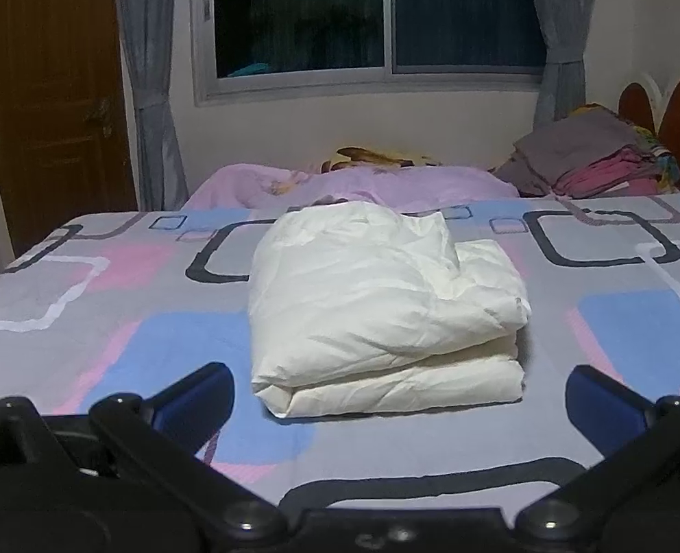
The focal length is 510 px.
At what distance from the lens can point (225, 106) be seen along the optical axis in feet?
7.406

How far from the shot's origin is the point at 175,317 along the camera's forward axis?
649 mm

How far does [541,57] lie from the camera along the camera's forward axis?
86.12 inches

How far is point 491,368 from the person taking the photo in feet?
1.496

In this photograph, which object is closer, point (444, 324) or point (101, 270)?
point (444, 324)

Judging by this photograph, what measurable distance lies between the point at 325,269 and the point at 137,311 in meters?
0.302

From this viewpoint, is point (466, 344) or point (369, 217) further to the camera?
point (369, 217)

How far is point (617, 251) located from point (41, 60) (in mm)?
2571

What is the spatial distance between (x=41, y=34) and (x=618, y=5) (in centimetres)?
286.7

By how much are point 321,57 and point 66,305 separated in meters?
1.890

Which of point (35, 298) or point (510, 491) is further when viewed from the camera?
point (35, 298)

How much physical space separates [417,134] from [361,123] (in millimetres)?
264

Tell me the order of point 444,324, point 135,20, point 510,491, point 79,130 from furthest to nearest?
point 79,130, point 135,20, point 444,324, point 510,491

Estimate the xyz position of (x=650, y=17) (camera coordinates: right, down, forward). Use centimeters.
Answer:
(141.5, -120.2, 183.9)

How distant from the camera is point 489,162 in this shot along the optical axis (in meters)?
2.349

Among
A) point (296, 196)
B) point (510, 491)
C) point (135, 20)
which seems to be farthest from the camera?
point (135, 20)

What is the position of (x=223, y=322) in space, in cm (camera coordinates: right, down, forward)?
(-14.8, 5.9, 63.7)

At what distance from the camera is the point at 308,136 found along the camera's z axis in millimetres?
2309

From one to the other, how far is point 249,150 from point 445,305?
2.033 meters

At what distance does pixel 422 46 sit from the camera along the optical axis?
86.30 inches

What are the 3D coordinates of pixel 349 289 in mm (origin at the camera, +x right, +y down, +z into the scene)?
(9, 13, 488)

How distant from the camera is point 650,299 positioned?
611 millimetres

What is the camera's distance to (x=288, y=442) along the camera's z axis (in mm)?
440
